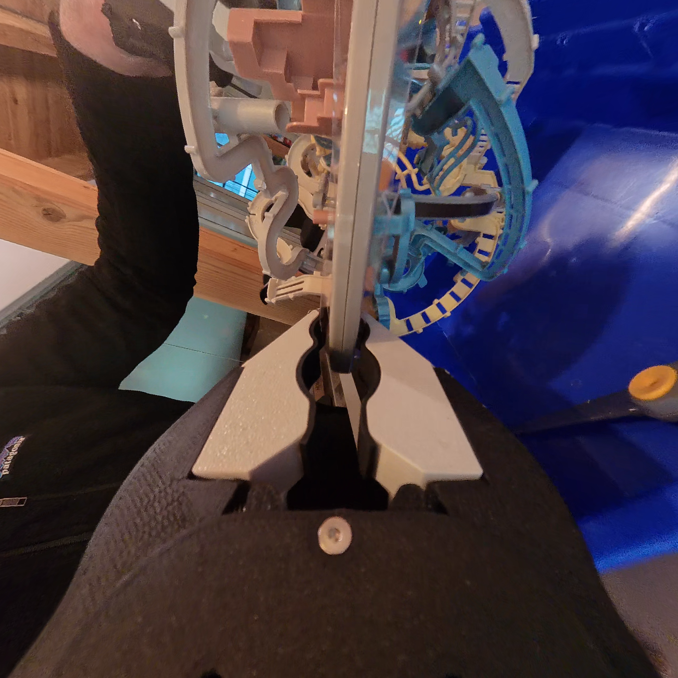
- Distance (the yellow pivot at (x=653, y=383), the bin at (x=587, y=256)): 102 mm
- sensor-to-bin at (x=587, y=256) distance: 183 mm
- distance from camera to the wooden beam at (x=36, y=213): 732 mm
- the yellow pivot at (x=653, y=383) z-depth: 116 mm
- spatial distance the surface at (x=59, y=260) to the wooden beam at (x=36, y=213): 2412 mm
